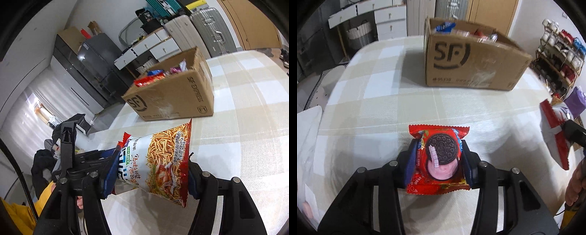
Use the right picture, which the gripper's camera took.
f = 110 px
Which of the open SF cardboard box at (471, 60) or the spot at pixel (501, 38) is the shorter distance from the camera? The open SF cardboard box at (471, 60)
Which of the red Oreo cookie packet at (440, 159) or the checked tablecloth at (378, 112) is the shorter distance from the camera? The red Oreo cookie packet
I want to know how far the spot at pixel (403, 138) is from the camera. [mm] 171 mm
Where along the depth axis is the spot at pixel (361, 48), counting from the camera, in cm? 108.2 cm
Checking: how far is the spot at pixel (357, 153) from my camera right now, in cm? 14.4 cm
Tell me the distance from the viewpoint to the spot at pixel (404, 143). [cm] 16.7 cm
